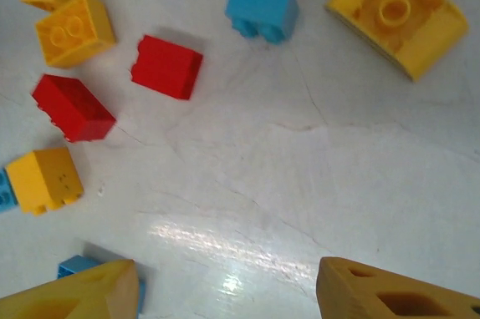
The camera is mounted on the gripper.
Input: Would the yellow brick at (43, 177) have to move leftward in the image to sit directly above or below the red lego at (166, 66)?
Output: No.
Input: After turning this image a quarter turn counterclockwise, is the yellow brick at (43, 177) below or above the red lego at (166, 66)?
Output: Below.
